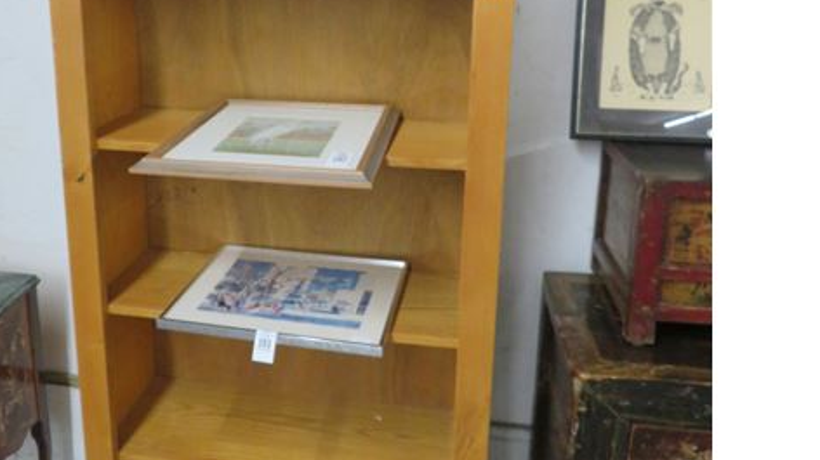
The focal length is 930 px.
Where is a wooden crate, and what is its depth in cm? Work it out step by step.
Location: (655, 236)
Endpoints: (652, 146), (652, 342)
Apparent span = 342 - 146 = 196 px
Physical span: about 33.6 cm
Depth = focal length * physical span / apparent span = 930 * 33.6 / 196 = 159.4 cm
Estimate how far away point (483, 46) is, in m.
1.505
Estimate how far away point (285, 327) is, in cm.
167.2
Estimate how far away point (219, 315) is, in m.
1.713
